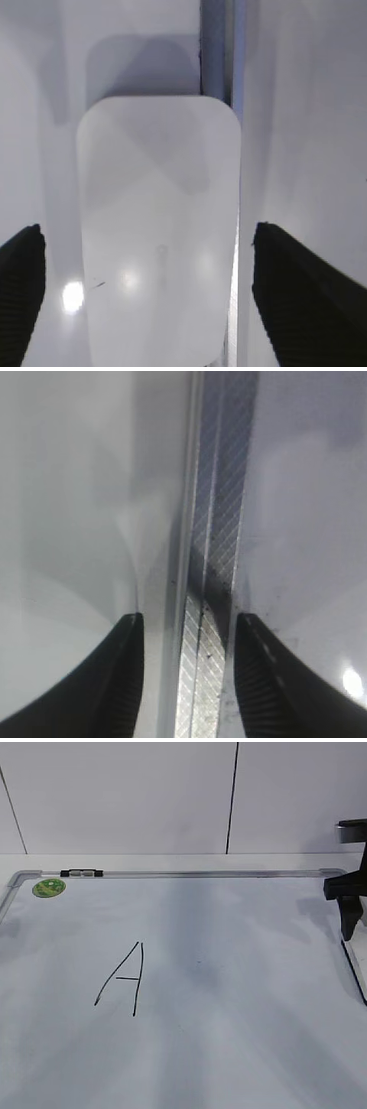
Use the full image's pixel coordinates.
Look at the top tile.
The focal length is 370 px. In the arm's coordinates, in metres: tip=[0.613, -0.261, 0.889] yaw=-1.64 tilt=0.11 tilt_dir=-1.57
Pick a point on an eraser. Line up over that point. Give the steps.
Eraser: pixel (158, 229)
Where the gripper would land: (140, 208)
Offset right in the image ≈ 0.007 m
Offset up in the image ≈ -0.010 m
Image right, in the arm's axes = (cos(yaw), sin(yaw)) = (cos(-1.64), sin(-1.64)) = (-0.069, -0.998)
Image up, in the arm's axes = (-sin(yaw), cos(yaw)) = (0.998, -0.069)
Move = offset right × image right + offset up × image up = 0.007 × (-0.069, -0.998) + (-0.010) × (0.998, -0.069) = (-0.010, -0.006) m
Target = tip + move = (0.613, -0.261) + (-0.010, -0.006) = (0.603, -0.267) m
Distance to move = √((-0.010)² + (-0.006)²) = 0.012 m
Lined up before the move (within 0.02 m)? 0.012 < 0.02, so yes
